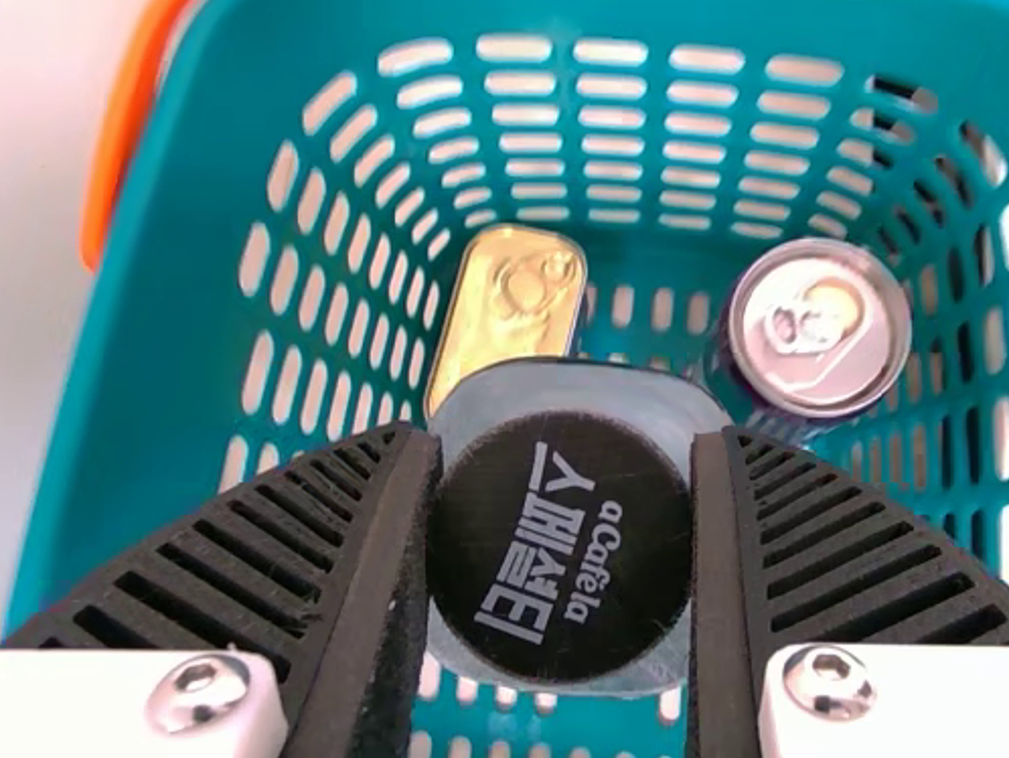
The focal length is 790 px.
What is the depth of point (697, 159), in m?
0.331
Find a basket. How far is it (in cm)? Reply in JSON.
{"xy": [643, 90], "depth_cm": 29.5}
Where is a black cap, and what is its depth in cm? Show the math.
Position in the image: (562, 515)
Endpoints: (559, 412), (559, 679)
Size in the image = 679 - 412 = 267 px
Real size ≈ 3.7 cm
Depth = focal length * real size / size in the image = 790 * 3.7 / 267 = 10.9 cm
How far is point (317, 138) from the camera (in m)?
0.268
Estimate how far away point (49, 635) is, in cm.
7.5
